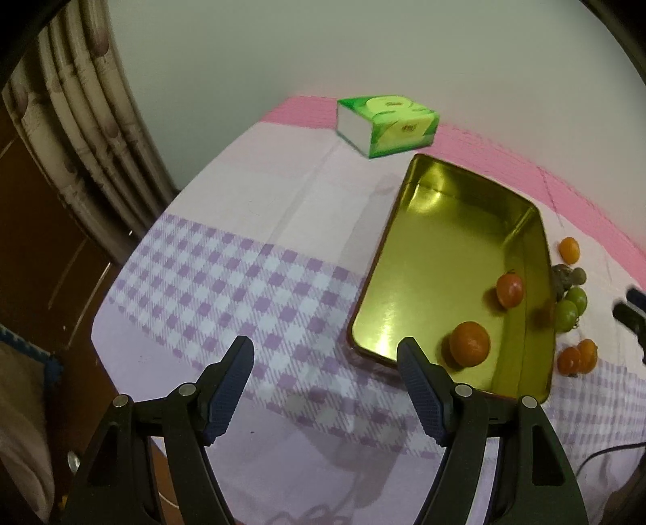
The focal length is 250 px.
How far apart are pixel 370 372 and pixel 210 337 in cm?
13.8

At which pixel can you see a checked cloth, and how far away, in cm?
(226, 283), 22.2 cm

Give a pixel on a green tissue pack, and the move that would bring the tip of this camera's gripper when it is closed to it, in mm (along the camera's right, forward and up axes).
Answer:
(387,125), offset (83, 146, 227)

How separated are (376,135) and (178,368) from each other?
34.6cm

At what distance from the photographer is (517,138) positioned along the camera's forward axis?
1.076 ft

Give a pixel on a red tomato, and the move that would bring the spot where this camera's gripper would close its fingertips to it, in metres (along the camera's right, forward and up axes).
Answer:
(509, 289), offset (0.174, 0.055, 0.020)

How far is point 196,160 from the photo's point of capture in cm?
74.6

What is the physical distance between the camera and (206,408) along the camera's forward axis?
0.211 feet

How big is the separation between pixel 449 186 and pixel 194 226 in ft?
1.018

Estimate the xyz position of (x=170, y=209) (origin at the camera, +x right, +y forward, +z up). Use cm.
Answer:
(-20.6, 27.9, 8.5)

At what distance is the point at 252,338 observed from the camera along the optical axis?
0.641 ft

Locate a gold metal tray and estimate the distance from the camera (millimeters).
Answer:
[428, 210], 264 millimeters

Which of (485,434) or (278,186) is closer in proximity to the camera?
(485,434)

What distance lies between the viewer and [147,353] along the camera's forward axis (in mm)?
185

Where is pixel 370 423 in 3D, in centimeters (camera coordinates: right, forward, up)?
(3.5, 16.1, -11.4)

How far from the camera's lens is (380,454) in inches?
5.81

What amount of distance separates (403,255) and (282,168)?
19.5 cm

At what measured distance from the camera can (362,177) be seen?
295mm

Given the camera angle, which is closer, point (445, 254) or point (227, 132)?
point (445, 254)

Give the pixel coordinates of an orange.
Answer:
(469, 343)

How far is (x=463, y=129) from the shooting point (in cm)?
37.8

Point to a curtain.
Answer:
[93, 133]

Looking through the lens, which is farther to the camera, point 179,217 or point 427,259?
point 179,217
